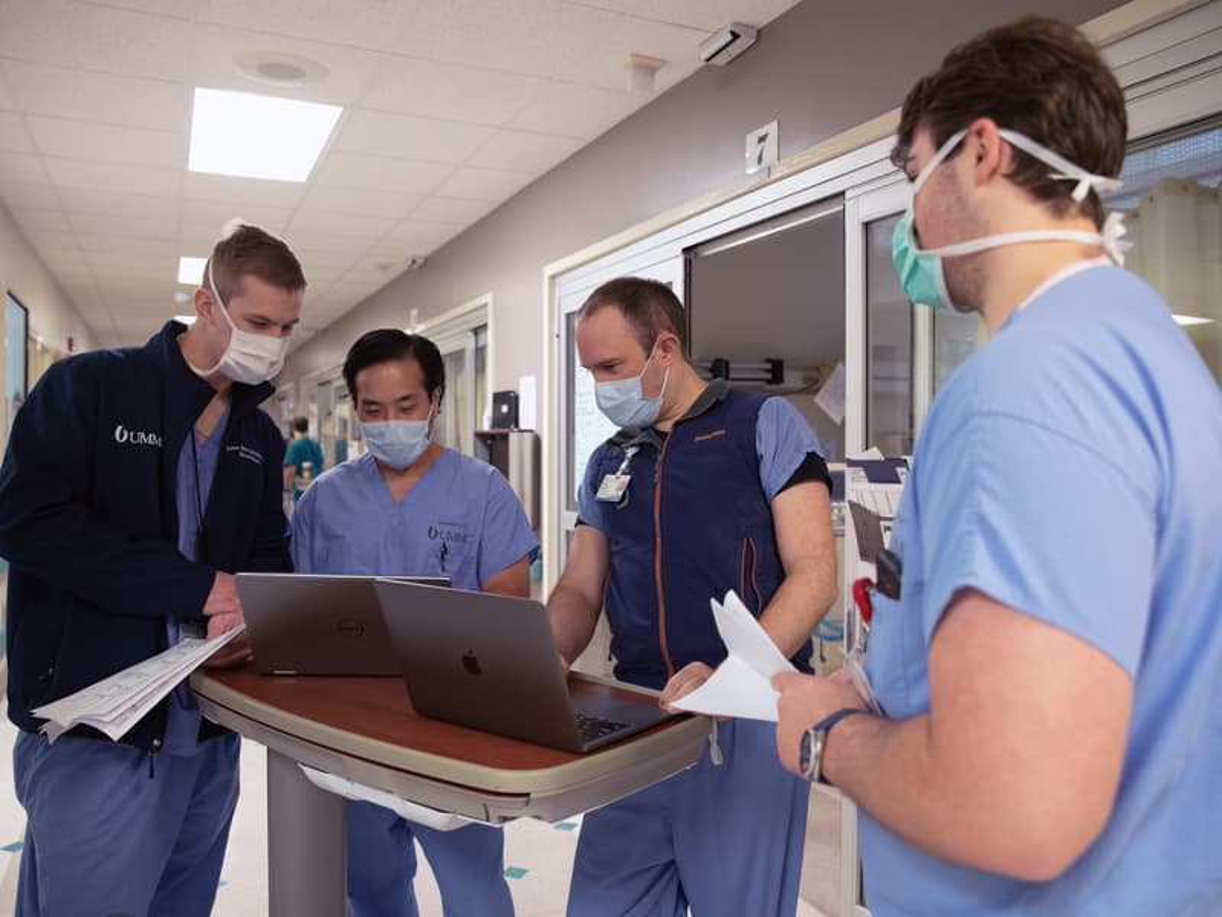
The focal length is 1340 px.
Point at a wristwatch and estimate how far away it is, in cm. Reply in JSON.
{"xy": [819, 743], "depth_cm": 127.1}
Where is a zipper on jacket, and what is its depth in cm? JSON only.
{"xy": [657, 554], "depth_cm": 206.6}
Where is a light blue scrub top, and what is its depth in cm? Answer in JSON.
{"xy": [413, 526], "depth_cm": 238.3}
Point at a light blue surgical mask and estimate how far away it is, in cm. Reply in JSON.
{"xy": [931, 260], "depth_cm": 133.0}
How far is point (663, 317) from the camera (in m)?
2.178
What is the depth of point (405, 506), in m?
2.396
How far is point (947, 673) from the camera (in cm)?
111.8
